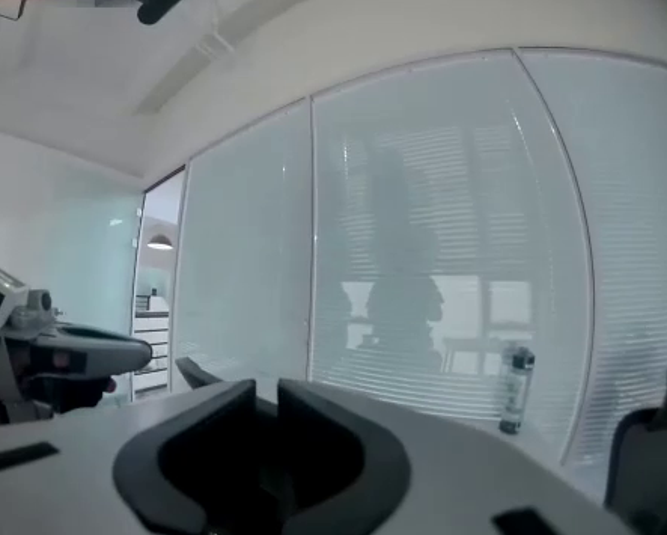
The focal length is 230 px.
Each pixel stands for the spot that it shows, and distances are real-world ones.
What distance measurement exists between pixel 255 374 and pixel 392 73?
1.67m

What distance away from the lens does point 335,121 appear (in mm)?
1045

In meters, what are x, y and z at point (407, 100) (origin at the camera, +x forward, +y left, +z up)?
(0.912, -0.365, 0.746)

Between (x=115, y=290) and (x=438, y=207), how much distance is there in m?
2.60

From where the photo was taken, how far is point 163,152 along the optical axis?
5.675 ft

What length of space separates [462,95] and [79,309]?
119.05 inches

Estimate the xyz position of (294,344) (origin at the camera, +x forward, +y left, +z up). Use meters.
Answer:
(0.985, 0.168, -0.348)

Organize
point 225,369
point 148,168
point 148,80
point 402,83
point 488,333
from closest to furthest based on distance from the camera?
point 488,333
point 402,83
point 225,369
point 148,80
point 148,168

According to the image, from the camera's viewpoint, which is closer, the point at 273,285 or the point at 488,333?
the point at 488,333

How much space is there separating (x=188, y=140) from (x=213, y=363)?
1.82 meters

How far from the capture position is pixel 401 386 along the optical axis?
792mm

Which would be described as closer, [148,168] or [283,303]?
[283,303]

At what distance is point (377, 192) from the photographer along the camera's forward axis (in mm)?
929

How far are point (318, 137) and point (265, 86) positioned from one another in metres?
0.70

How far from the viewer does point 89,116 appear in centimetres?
130.8

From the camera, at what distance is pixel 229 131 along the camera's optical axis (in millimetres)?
1335

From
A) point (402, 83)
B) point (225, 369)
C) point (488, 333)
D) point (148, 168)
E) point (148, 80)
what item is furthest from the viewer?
point (148, 168)

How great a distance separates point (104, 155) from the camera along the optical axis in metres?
1.52

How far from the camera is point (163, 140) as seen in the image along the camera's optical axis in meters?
1.78

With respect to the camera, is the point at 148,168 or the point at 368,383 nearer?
the point at 368,383

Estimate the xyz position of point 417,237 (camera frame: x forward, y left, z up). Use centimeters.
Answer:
(84.9, -31.5, 11.0)

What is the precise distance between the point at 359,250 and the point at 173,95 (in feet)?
9.46

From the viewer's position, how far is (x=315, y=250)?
1.00 metres
